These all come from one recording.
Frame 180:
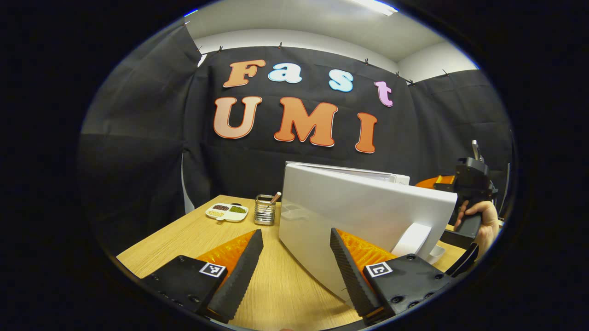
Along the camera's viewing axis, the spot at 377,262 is 7.2cm out.
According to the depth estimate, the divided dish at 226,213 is 50.0cm from the camera.
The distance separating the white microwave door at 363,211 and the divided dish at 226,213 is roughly 50.2cm.
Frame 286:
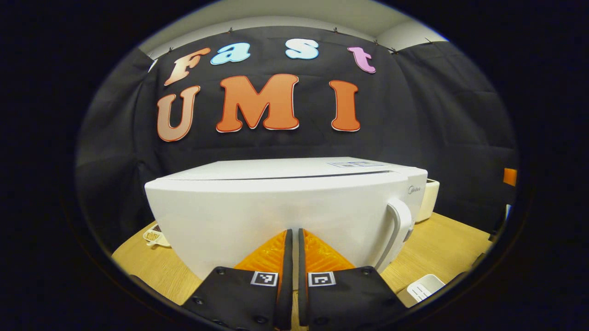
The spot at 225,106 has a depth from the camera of 56.7cm.
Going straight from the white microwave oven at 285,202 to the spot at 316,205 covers 2.9cm.
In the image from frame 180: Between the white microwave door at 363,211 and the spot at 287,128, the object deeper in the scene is the spot at 287,128.
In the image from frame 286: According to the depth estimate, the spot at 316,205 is 13.3cm from the camera.
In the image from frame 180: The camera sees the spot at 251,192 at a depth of 88.4cm.
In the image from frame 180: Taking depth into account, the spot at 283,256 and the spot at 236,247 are 28.4cm apart.
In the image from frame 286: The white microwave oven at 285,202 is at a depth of 13.1cm.
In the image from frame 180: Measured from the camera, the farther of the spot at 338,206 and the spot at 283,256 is the spot at 283,256.
